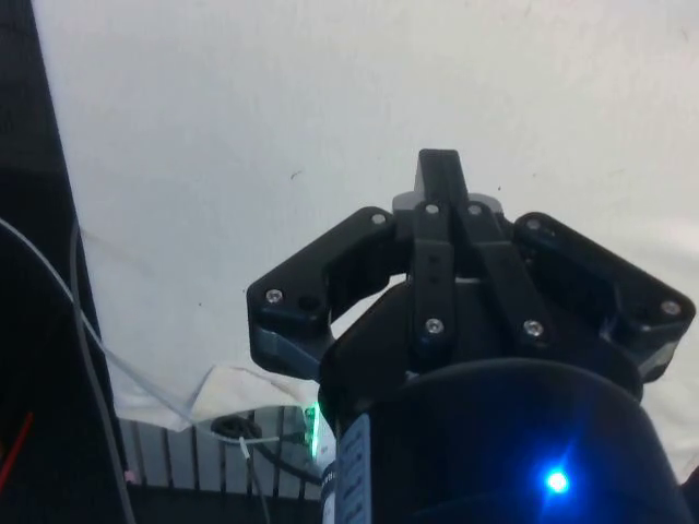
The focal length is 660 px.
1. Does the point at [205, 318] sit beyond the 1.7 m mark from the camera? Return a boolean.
False
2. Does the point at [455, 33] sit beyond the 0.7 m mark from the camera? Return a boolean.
False
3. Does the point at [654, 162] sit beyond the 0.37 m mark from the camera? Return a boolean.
True
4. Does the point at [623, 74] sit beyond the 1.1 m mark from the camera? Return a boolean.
False
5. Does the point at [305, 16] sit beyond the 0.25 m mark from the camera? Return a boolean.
True
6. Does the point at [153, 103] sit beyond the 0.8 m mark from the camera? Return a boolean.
False
